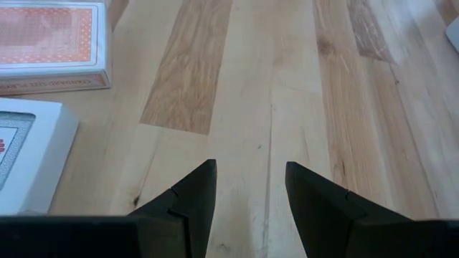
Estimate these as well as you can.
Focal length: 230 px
how far is the orange card box at pixel <50, 43> in front of gripper along the direction its pointing
A) 0.5 in B) 1.1 in C) 2.5 in D) 0.2 in
C) 2.5 in
pointing line of jaws within 2 in of the orange card box at pixel <50, 43>
A) No B) Yes
A) No
